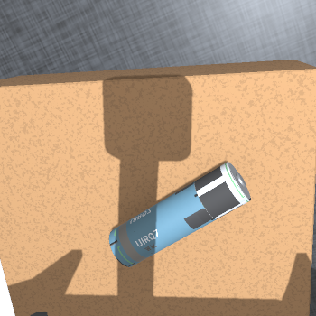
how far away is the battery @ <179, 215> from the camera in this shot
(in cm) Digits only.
16.8

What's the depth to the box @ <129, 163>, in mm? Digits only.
186

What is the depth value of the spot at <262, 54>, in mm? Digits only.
219

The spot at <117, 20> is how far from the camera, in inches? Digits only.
8.9

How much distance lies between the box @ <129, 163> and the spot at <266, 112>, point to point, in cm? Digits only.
7.1

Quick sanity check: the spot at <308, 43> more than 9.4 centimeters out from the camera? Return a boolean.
true

